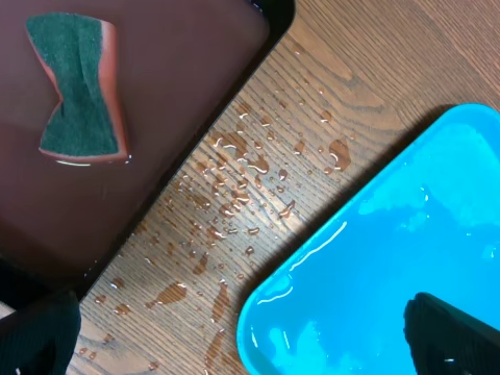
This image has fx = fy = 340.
<question>Which way should you move, and how far in each direction, so you point directly at the sponge at column 72, row 38? Roughly is fine. Write numbers in words.</question>
<answer>Left by eleven centimetres; up by six centimetres</answer>
<question>Depth to the sponge at column 72, row 38, please. Roughly is fine. Write numbers in words.</question>
<answer>Twenty-one centimetres</answer>
